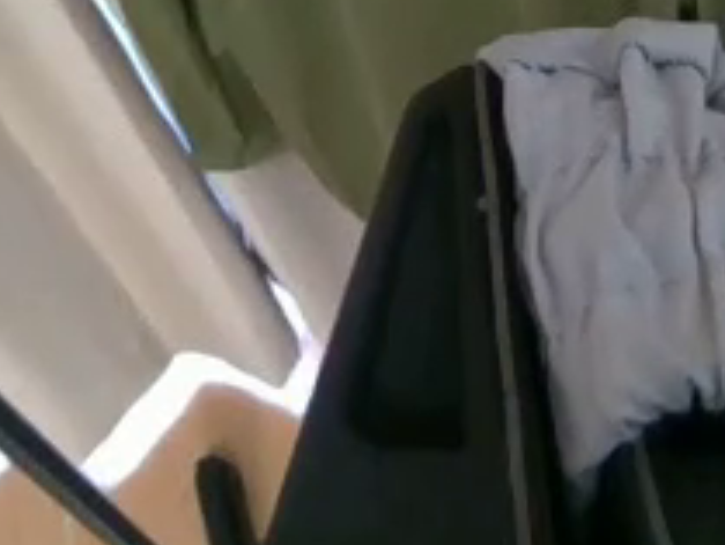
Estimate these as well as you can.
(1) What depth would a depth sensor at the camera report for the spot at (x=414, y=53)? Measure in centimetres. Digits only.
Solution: 52.3
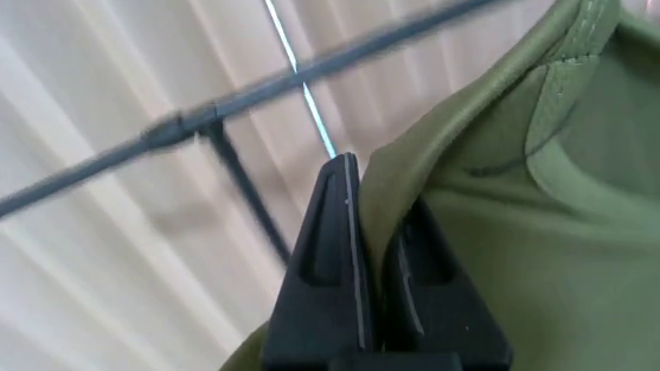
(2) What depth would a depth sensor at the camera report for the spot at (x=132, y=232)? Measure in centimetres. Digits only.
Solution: 78.0
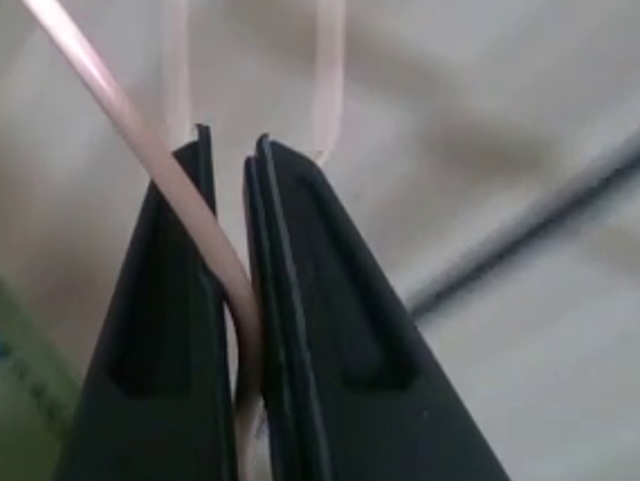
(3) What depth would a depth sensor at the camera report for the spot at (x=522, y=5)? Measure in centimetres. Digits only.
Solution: 71.1
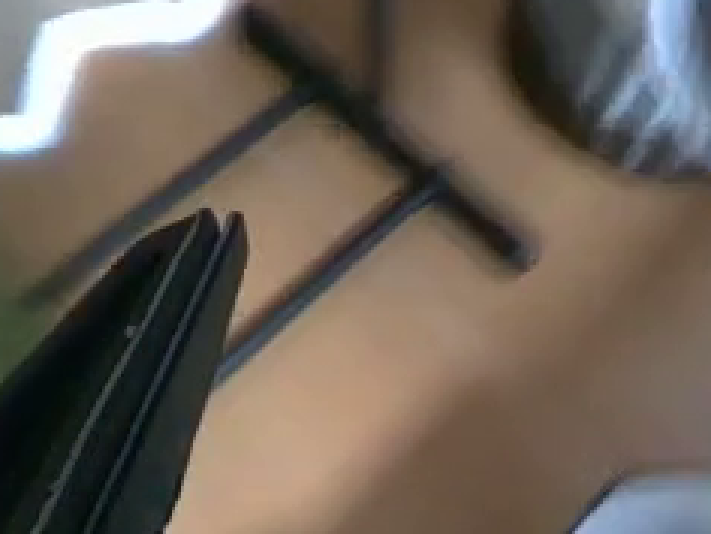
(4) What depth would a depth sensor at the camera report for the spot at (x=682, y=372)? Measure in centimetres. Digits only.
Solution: 87.0
